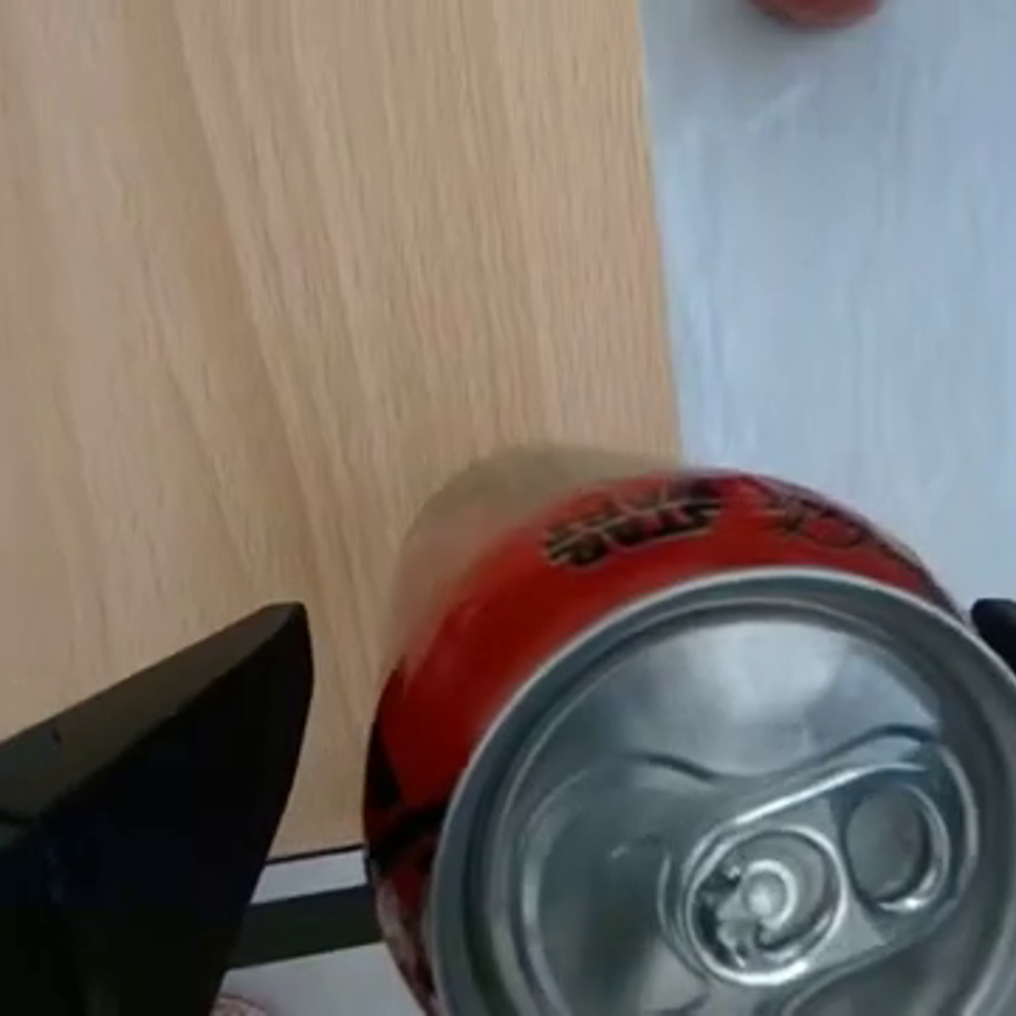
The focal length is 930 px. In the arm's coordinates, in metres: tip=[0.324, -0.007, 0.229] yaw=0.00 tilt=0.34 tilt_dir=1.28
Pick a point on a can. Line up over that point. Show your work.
Can: pixel (743, 777)
Spot straight below the gripper: (650, 668)
Error right in the picture ≈ 0.001 m
Error up in the picture ≈ -0.002 m
Picture right, in the arm's axes = (cos(yaw), sin(yaw)) = (cos(0.00), sin(0.00)) = (1.000, 0.000)
Picture up, in the arm's axes = (-sin(yaw), cos(yaw)) = (0.000, 1.000)
Move = error right × picture right + error up × picture up = 0.001 × (1.000, 0.000) + (-0.002) × (0.000, 1.000) = (0.001, -0.002) m
New position = tip + move = (0.324, -0.007) + (0.001, -0.002) = (0.325, -0.009) m
Distance to move = √(0.001² + (-0.002)²) = 0.002 m
Lined up already (within 0.02 m)? 0.002 < 0.02, so yes
